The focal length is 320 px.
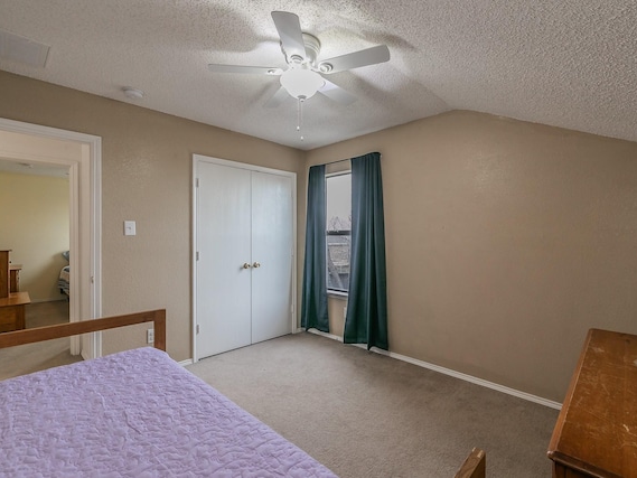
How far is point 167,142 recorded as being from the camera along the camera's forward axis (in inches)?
118

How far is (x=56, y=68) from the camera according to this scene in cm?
217

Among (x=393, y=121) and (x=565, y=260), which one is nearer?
(x=565, y=260)

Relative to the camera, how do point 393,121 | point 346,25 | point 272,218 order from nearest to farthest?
point 346,25 → point 393,121 → point 272,218

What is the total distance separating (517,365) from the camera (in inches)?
96.7

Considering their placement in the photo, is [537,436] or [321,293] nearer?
[537,436]

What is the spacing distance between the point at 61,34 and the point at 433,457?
316 centimetres

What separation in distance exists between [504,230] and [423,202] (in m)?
0.76

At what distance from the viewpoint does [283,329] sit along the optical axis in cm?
403

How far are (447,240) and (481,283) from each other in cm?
48

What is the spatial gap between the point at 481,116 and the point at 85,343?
13.8ft

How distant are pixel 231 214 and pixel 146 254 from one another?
0.94 metres

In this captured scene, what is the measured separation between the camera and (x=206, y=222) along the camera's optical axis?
10.8 ft

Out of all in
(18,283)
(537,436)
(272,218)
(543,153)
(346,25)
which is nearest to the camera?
(346,25)

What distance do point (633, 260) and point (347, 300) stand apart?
2.45m

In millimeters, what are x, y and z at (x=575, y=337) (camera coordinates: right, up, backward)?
(1849, -707, -2202)

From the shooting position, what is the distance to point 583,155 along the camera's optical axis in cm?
216

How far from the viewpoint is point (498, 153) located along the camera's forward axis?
255cm

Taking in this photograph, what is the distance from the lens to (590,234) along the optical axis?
215cm

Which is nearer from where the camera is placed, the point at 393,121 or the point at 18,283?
the point at 393,121

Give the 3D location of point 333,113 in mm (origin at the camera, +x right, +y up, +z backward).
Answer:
(138, 1150, -2896)

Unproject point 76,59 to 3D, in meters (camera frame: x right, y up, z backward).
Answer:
(-1.53, 1.13, -2.06)

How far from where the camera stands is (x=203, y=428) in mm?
1106
